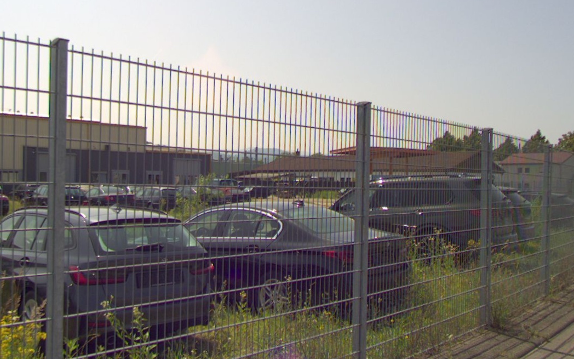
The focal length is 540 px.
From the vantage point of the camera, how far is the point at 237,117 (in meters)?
3.20

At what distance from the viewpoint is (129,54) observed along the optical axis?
2.58 meters

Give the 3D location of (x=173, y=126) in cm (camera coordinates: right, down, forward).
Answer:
(-61, -28, 288)

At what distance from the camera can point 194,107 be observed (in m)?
2.95

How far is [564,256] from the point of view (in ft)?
29.6

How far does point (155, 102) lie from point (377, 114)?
213cm

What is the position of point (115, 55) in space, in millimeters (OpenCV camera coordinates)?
(-840, -587, 2579)

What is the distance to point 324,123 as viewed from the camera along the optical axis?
3791 mm

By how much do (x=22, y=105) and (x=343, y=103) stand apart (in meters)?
2.32

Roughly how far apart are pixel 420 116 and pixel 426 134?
38cm

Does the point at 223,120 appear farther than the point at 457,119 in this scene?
No

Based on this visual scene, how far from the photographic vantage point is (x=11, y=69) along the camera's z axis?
221 centimetres

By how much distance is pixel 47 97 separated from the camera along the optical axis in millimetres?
2297

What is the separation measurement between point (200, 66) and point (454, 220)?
3424mm

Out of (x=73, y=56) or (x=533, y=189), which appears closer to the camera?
(x=73, y=56)

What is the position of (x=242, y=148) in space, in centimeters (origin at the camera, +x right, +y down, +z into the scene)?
(-28, -18, 328)

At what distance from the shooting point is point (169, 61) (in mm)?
2808

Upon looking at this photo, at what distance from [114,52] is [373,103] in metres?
2.22

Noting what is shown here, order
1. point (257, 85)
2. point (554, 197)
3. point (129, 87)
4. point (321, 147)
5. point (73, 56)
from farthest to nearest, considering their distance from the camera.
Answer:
point (554, 197) > point (321, 147) > point (257, 85) > point (129, 87) > point (73, 56)

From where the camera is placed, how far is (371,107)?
426cm

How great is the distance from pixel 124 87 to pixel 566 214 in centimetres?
797

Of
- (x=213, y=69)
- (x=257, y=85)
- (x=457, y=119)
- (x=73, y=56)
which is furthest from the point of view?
(x=457, y=119)

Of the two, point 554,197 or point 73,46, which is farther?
point 554,197
